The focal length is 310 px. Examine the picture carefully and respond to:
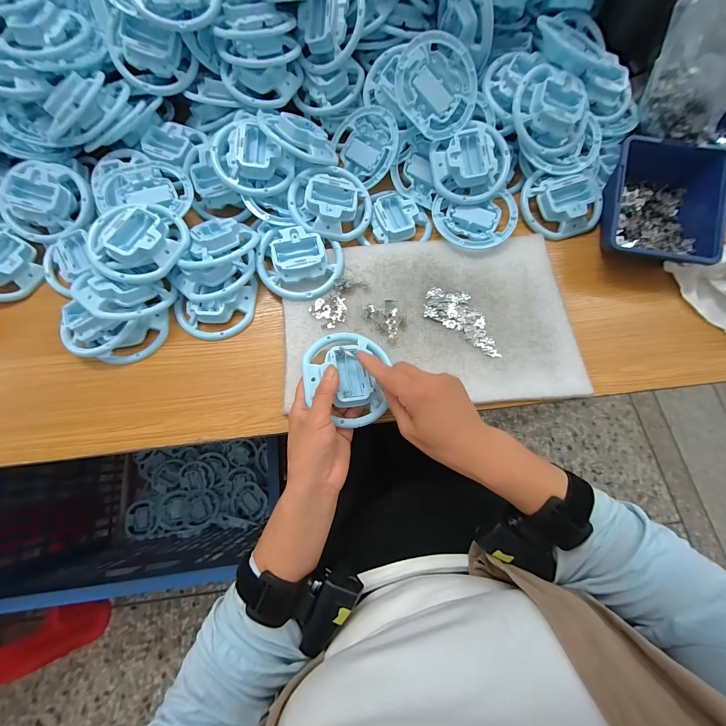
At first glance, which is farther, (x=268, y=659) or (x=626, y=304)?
(x=626, y=304)

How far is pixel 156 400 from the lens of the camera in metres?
0.357

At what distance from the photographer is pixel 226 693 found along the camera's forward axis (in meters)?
0.232

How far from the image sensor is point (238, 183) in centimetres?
37.8

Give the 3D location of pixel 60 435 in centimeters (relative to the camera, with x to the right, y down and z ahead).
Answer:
(-33.7, 8.1, 34.8)

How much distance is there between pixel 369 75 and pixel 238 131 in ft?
0.626

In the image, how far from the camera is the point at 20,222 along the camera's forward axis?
0.397m

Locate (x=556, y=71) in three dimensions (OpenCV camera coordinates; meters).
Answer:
(0.234, -0.353, 0.378)

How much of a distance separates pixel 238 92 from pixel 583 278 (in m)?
0.505

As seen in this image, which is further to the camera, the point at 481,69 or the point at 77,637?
the point at 77,637

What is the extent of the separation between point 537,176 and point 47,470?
121.8cm

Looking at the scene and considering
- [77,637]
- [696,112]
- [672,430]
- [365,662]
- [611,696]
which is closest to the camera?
[611,696]

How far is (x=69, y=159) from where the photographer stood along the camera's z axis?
424 mm

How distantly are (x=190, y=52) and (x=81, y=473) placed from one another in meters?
1.018

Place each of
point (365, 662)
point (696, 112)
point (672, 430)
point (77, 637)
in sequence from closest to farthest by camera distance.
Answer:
point (365, 662) < point (696, 112) < point (77, 637) < point (672, 430)

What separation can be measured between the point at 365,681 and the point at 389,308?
320 millimetres

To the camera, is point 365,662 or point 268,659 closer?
point 365,662

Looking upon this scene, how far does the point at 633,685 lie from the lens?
14.6 centimetres

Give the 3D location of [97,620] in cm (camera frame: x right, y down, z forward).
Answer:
(-74.1, 72.0, 87.3)

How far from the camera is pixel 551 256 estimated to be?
418 mm

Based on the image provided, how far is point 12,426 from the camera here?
0.354 meters

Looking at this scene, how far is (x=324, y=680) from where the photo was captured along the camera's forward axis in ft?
0.644

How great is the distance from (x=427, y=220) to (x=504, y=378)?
0.749 feet
